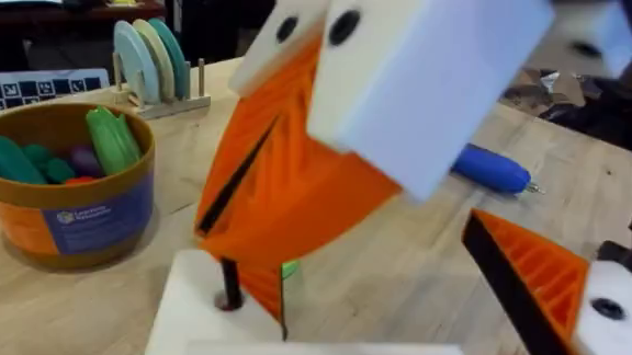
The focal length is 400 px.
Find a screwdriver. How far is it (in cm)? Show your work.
Pixel: (484, 165)
Opposite edges: (493, 190), (507, 158)
Size in pixels = √((507 - 493)² + (190 - 158)²) = 35 px
Actual size ≈ 4.6 cm
Depth = focal length · actual size / size in pixels = 400 · 4.6 / 35 = 52.6 cm
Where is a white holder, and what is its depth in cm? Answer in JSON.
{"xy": [127, 98], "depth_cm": 60.6}
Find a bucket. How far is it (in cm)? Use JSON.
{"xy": [74, 225], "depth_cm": 30.5}
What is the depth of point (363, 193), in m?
0.106
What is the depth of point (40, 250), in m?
0.319
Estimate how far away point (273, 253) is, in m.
0.127
